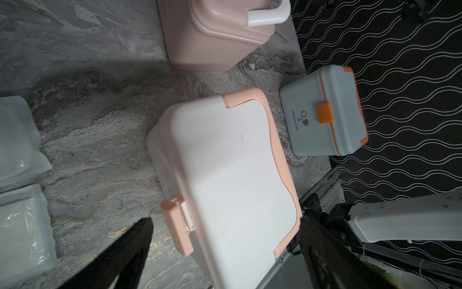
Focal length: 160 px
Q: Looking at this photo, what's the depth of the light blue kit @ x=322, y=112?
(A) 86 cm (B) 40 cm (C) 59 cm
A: B
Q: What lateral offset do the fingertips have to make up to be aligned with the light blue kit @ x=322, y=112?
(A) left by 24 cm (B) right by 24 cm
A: B
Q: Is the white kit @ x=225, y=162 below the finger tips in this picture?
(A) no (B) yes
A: A
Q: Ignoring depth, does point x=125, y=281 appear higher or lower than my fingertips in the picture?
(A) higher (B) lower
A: B
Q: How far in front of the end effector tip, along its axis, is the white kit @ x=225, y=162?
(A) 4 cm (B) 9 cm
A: B
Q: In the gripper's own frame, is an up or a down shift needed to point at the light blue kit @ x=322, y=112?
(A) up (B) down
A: B
